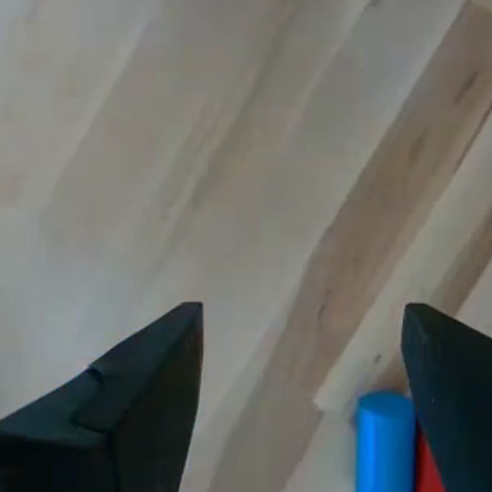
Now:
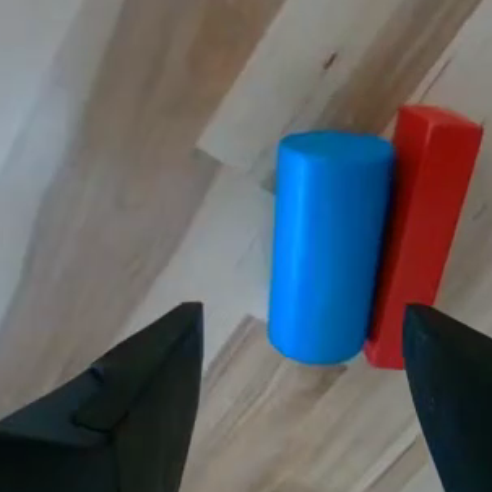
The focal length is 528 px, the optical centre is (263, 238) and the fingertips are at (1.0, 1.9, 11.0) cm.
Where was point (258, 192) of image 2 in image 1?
[346, 426]
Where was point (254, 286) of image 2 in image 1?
[344, 480]
